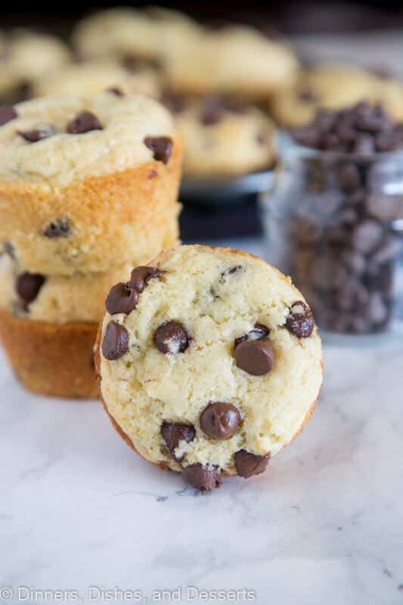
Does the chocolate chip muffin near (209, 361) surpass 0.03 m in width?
Yes.
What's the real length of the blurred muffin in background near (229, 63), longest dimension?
0.067 m.
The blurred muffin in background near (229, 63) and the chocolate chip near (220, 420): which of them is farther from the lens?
The blurred muffin in background.
